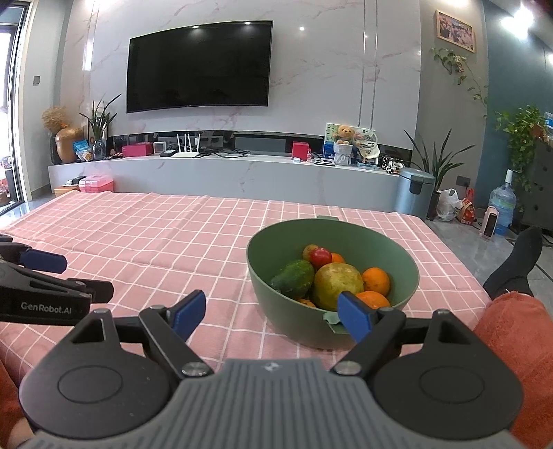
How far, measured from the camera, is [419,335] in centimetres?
7.9

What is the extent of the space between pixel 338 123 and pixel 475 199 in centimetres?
151.0

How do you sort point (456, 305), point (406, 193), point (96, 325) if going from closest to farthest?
point (96, 325), point (456, 305), point (406, 193)

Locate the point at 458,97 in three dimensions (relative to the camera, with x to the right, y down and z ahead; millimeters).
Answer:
(1568, -1143, 1529)

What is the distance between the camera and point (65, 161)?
182.9cm

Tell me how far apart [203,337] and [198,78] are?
1915 mm

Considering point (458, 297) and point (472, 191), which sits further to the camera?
point (472, 191)

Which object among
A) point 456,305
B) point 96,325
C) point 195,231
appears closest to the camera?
point 96,325

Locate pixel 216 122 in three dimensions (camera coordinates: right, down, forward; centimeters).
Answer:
(-43.4, -86.3, 186.3)

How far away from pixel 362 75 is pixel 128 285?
6.507 ft

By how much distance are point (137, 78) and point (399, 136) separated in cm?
215.8

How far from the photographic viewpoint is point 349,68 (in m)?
1.580

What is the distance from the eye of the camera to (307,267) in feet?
0.919

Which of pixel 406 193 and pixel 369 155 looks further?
pixel 369 155

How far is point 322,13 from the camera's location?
1384 mm

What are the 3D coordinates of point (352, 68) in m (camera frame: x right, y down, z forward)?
(0.592, -1.223, 1.574)

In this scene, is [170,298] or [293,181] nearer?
[170,298]

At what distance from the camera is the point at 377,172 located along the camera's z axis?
1693 mm

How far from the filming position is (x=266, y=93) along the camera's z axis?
1.649 metres

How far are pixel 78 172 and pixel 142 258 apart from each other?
223.8 cm

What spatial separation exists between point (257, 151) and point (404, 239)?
5.426 feet

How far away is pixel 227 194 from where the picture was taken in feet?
6.028

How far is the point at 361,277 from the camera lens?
0.282 metres
